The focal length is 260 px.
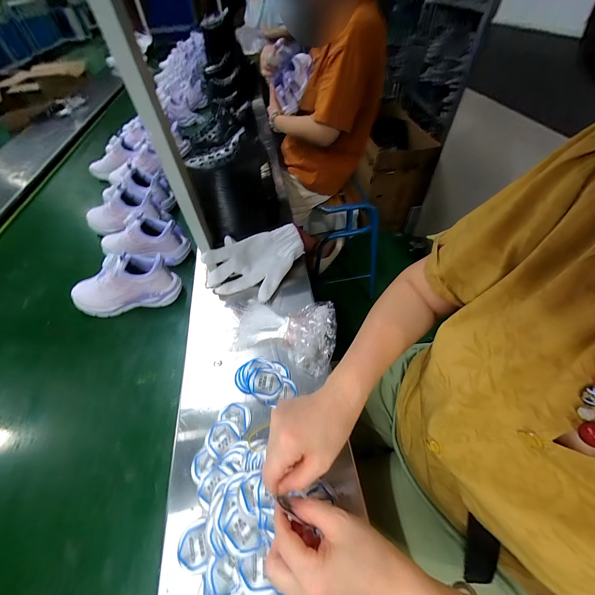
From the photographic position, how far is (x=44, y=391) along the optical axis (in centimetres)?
43.6

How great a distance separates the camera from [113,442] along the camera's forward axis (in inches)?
15.32

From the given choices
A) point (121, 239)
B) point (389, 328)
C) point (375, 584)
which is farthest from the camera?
point (121, 239)

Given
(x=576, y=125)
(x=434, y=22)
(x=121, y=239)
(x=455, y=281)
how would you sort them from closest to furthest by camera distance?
(x=455, y=281)
(x=121, y=239)
(x=576, y=125)
(x=434, y=22)

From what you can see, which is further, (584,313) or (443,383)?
(443,383)

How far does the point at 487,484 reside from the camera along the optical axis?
9.33 inches

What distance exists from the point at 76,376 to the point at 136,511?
0.252 m

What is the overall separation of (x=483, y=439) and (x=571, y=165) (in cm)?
24.4

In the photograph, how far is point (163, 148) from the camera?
0.359m

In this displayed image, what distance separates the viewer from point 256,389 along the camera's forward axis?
0.388 m

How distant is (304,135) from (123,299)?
2.272 feet

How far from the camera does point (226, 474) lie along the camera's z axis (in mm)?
333

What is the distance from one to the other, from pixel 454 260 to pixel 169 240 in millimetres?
546

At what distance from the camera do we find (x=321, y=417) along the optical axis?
263mm

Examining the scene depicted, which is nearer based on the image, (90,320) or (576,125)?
(90,320)

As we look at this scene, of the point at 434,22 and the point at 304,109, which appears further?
the point at 434,22

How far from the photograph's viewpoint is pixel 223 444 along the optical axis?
1.170ft

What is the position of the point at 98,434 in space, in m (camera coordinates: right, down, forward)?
(-0.299, 0.205, 0.397)

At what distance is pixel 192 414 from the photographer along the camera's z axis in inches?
15.27

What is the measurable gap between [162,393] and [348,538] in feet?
1.106

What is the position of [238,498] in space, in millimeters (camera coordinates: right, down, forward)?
(-70, 238, 314)

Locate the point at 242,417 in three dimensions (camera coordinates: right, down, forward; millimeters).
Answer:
(-79, 173, 379)

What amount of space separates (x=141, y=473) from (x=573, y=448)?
0.468 m
